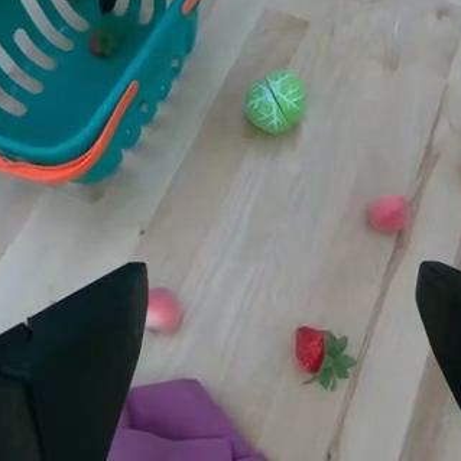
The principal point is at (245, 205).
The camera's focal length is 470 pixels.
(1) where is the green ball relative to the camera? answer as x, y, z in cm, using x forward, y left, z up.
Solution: (37.5, -2.4, 8.3)
